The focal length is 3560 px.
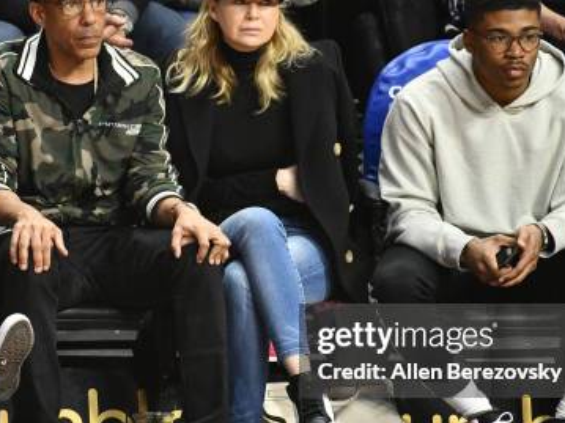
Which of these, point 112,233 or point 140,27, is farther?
point 140,27

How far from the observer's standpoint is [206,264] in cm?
1035

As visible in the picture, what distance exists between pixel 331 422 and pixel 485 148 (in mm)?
1271

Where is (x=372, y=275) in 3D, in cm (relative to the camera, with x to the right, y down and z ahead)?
(28, 20, 1130)

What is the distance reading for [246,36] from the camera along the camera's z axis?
1122 centimetres

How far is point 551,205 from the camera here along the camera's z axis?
11.4 metres

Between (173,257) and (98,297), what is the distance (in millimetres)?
395

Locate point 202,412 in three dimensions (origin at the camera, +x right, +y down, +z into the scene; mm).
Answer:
(-229, 575, 10149)

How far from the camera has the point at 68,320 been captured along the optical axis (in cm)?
1073

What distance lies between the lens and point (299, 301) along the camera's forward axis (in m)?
10.6

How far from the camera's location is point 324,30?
13.7 metres

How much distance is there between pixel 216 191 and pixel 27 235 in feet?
4.23

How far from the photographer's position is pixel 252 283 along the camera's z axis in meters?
10.5

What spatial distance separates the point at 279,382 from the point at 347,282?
0.39 m

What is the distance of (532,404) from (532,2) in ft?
4.18

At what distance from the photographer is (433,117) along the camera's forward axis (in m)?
11.5

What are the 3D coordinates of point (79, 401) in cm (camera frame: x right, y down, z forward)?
(-63, 59, 1110)

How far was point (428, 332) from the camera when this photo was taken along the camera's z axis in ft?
36.3

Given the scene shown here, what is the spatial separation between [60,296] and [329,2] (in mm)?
3630

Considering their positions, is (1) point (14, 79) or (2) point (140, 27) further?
(2) point (140, 27)
